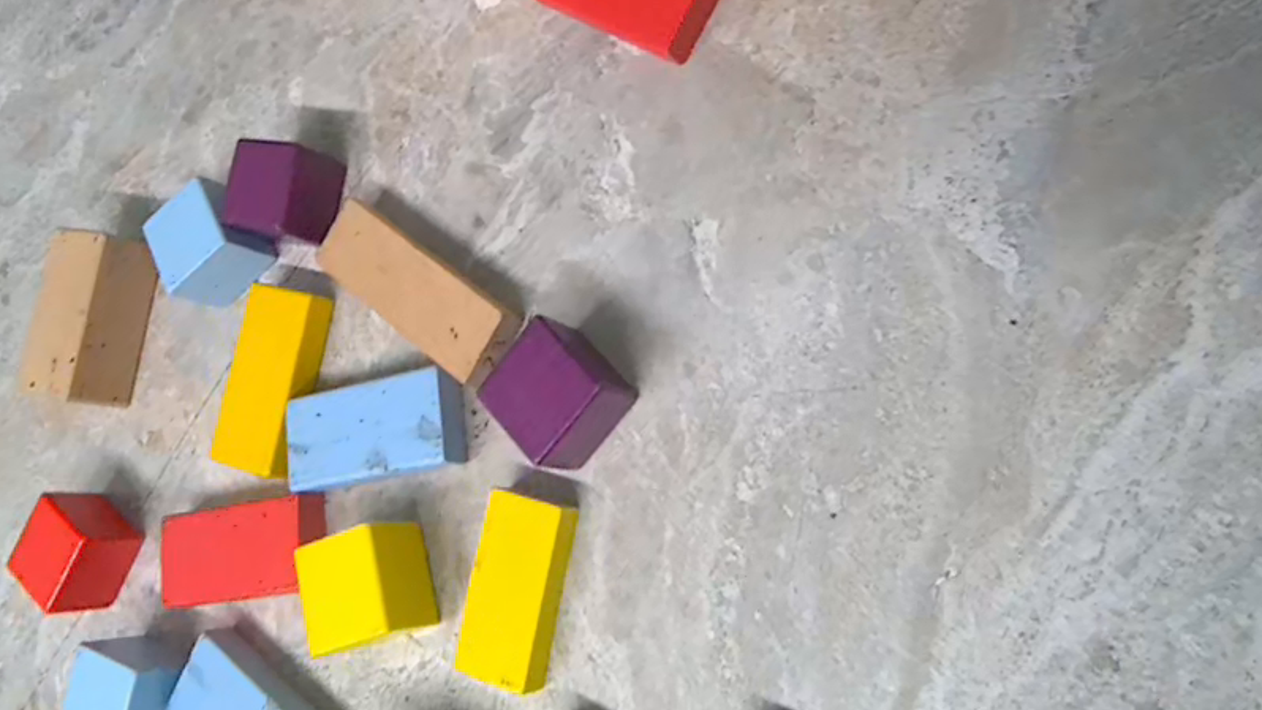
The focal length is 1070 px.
Am I right that the purple cube at (555, 394) is wider than 60 mm? Write 1 for yes and 0 for no. 0
Of the purple cube at (555, 394) and the yellow bar at (282, 340), which lies nearer to the camera? the purple cube
